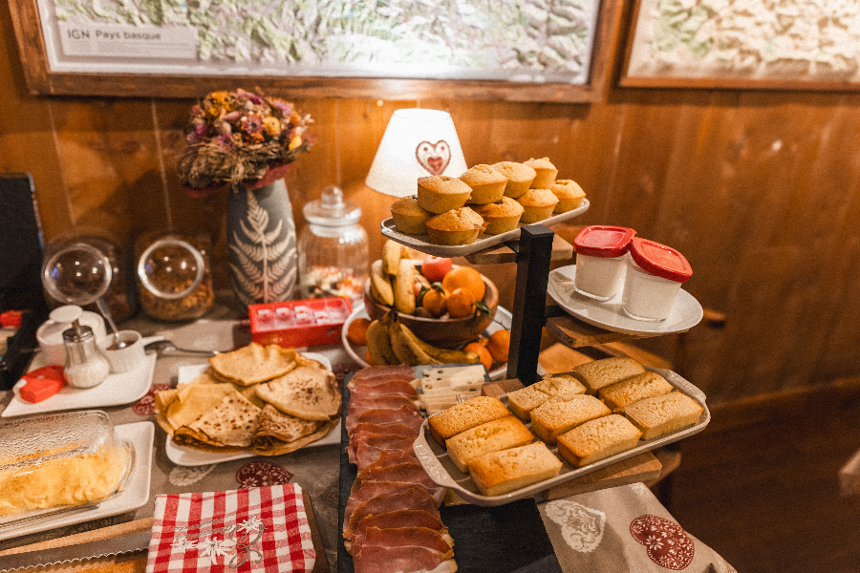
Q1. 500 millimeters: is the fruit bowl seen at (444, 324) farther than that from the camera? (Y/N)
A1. Y

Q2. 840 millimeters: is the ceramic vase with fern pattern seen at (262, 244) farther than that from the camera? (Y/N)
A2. Y

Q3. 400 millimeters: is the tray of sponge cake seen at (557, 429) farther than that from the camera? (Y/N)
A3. Y

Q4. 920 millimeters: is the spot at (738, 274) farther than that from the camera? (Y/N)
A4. Y

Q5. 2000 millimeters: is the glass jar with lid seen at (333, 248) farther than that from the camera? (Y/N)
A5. N

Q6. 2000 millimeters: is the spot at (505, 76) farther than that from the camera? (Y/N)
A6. N

